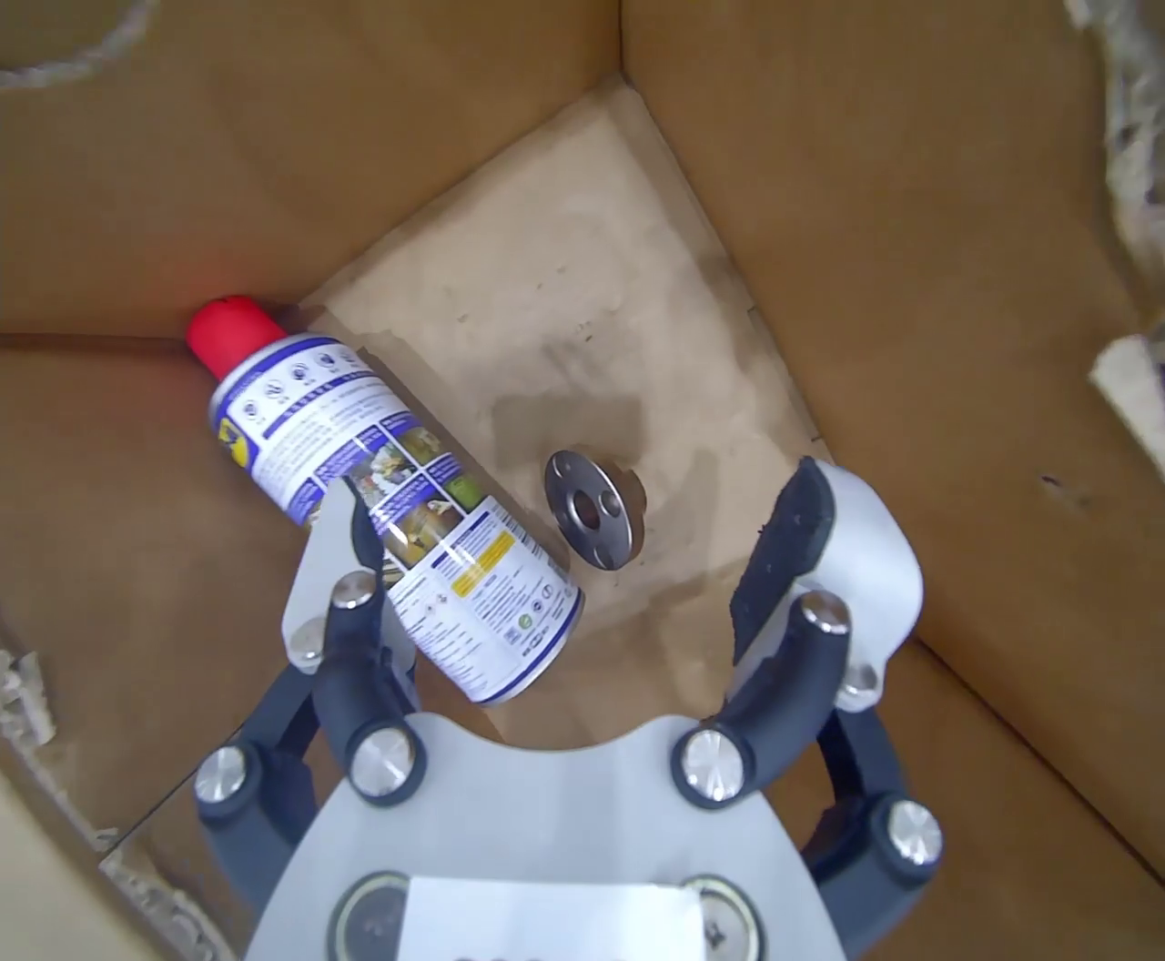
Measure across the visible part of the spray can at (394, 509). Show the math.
Physical size ≈ 19.5 cm
Endpoints: (200, 309), (546, 666)
Size in the image = √((546 - 200)² + (666 - 309)²) = 497 px
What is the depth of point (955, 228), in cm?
6.9
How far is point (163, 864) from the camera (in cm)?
9.7
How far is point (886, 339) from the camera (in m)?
0.107
